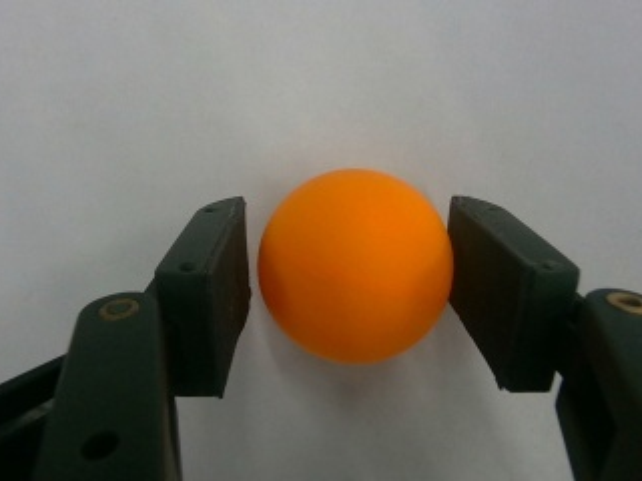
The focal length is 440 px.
The camera sees the ball at x=354, y=277 at a depth of 7.8 cm.
In this photo, of the surface at x=145, y=95 and the surface at x=580, y=353, the one closer to the camera is the surface at x=580, y=353.
The Euclidean distance from the surface at x=79, y=161 to the ball at x=354, y=277 measures 8.2 cm.
The distance from the surface at x=145, y=95 to the surface at x=221, y=65 is 2.2 cm.
The image puts the surface at x=315, y=381 at a depth of 11.1 cm.
